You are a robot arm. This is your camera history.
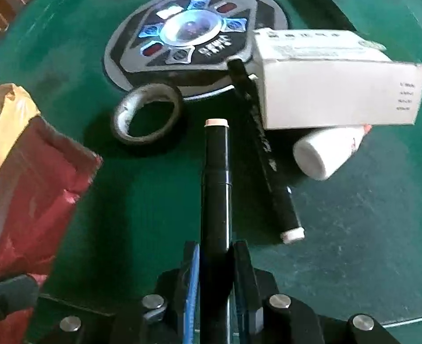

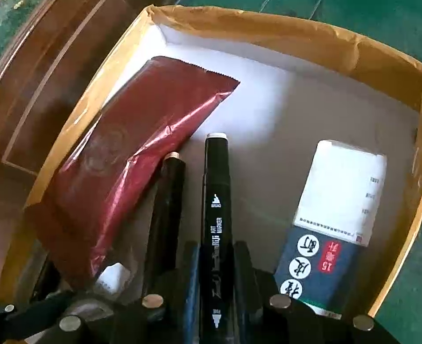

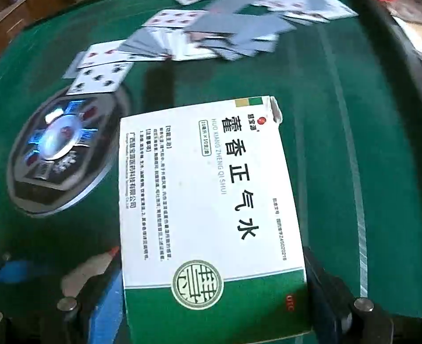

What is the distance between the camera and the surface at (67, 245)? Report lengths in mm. 222
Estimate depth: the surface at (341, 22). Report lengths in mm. 302
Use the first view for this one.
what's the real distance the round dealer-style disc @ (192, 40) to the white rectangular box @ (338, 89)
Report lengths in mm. 163
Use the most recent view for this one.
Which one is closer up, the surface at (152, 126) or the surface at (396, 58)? surface at (152, 126)
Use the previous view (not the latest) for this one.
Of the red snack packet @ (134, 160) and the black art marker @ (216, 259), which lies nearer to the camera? black art marker
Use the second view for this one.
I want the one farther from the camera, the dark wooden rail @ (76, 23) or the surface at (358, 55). dark wooden rail @ (76, 23)
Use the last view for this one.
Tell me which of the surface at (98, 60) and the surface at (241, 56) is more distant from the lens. surface at (98, 60)
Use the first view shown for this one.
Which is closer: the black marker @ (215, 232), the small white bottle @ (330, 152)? black marker
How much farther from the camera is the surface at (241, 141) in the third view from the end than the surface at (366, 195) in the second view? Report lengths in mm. 89
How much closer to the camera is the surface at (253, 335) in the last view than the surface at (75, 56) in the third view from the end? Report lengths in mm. 191
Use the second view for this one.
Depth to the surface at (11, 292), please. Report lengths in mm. 187
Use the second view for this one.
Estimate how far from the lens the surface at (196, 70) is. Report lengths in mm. 185
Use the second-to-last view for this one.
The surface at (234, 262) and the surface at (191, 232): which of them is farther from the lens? surface at (191, 232)
